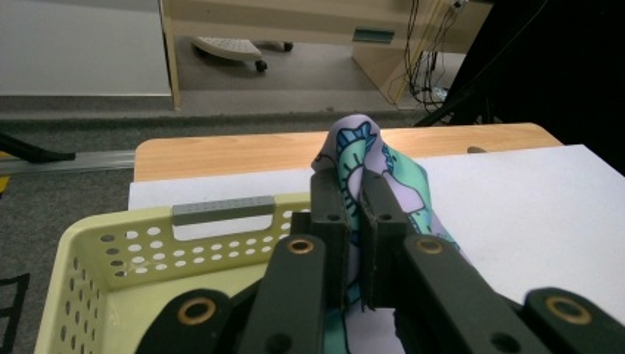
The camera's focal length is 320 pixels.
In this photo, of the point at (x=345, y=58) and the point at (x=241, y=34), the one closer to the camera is the point at (x=241, y=34).
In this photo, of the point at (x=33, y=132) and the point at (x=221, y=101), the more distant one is the point at (x=221, y=101).
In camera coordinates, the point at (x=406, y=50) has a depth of 1.6 m.
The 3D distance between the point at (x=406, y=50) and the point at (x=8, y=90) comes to 1.6 m.
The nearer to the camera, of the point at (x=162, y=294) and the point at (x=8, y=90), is the point at (x=162, y=294).
